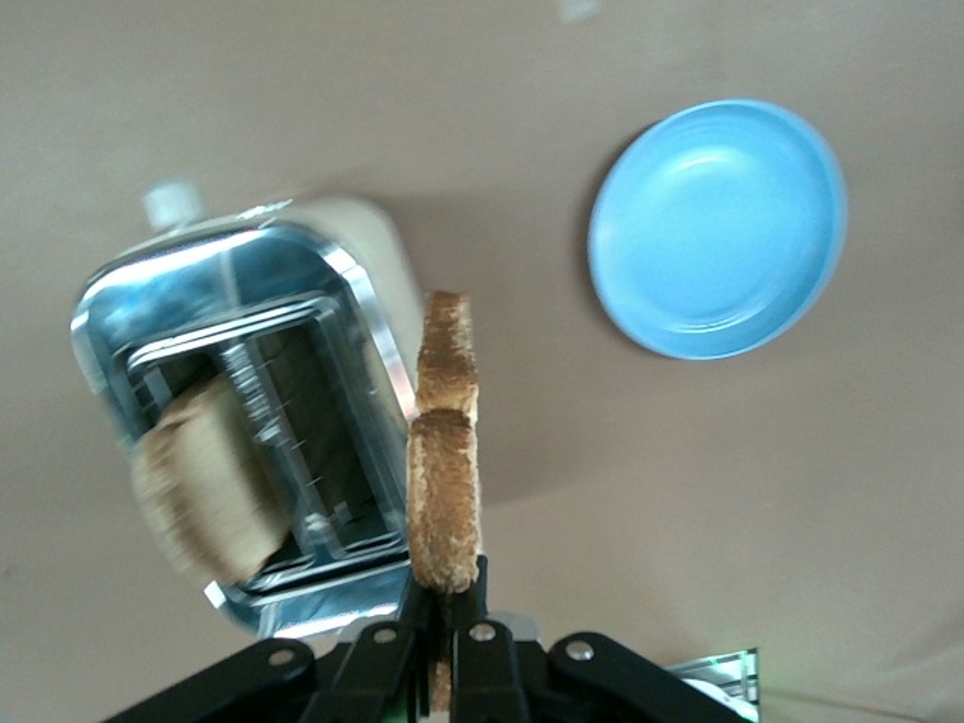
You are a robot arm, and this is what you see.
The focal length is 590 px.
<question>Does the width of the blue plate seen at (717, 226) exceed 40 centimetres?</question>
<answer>No.</answer>
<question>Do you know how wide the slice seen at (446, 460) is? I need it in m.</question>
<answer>0.017</answer>
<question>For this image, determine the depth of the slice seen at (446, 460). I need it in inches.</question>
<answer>5.5</answer>
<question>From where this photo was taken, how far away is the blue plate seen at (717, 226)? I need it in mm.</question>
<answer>463</answer>
